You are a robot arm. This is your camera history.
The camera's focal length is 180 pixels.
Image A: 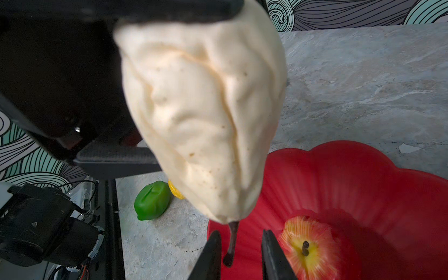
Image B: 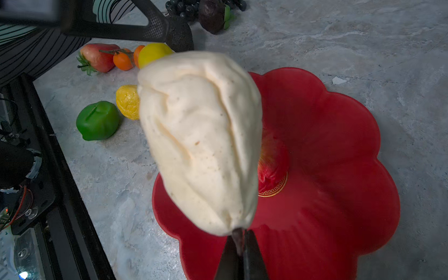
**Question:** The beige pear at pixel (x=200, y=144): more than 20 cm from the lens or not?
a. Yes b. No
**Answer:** b

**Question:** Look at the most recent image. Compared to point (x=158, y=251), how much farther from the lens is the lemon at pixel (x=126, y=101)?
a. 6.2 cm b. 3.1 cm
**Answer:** a

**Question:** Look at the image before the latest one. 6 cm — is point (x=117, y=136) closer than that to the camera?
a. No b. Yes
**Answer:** a

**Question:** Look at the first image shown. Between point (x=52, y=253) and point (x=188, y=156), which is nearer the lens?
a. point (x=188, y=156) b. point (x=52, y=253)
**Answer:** a

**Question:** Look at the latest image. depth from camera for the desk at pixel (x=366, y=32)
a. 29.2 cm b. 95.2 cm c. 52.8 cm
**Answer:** a

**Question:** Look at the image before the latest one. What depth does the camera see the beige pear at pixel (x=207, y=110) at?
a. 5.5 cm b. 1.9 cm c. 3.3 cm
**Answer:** a

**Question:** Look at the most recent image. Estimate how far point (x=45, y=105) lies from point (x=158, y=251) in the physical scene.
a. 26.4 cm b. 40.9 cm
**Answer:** b

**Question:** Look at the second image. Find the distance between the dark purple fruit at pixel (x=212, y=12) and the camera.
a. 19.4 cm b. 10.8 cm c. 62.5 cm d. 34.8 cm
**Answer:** d

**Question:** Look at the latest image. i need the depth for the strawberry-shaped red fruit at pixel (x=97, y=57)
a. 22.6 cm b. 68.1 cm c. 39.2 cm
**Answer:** c

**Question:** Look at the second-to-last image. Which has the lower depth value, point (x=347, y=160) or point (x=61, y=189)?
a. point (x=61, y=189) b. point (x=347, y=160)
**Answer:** b

